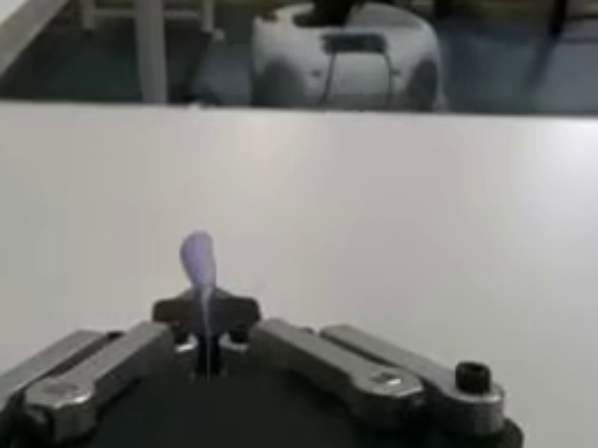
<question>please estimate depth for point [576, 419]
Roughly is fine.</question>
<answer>0.31 metres, roughly.</answer>
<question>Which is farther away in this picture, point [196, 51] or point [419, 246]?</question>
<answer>Point [196, 51] is deeper.</answer>
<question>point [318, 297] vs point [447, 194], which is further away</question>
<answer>That would be point [447, 194].</answer>
